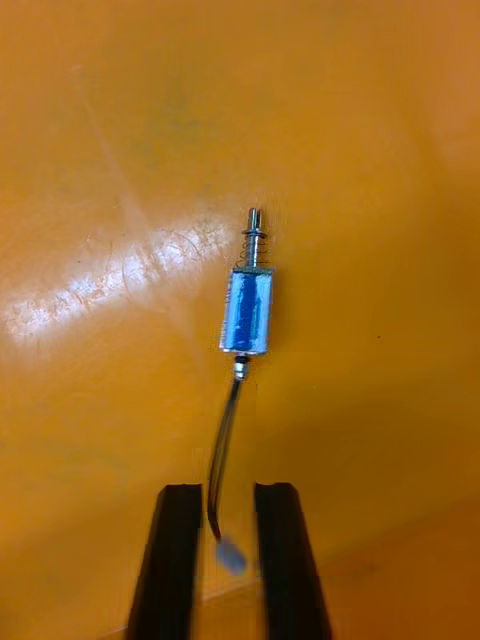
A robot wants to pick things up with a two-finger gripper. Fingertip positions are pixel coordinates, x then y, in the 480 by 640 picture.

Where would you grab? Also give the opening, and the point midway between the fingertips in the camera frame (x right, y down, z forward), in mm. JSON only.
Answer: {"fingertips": [[197, 302], [300, 315]], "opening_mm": 39, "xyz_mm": [7, -1, 149]}

